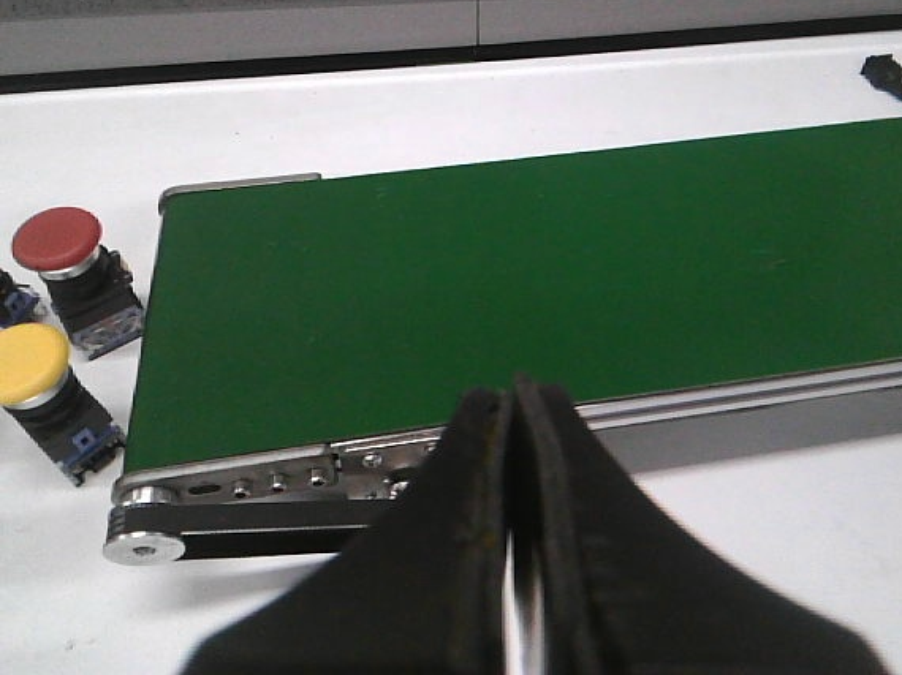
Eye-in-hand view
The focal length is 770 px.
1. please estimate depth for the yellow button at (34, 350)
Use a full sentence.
From the viewpoint of this photo, the yellow button at (34, 350) is 12.6 in away.
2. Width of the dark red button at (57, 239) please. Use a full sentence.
The span of the dark red button at (57, 239) from edge to edge is 1.5 in.
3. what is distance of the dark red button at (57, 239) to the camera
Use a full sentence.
In camera coordinates, the dark red button at (57, 239) has a depth of 14.2 in.
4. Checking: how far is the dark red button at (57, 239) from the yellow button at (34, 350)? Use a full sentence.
The dark red button at (57, 239) and the yellow button at (34, 350) sit about 2.4 in from each other.
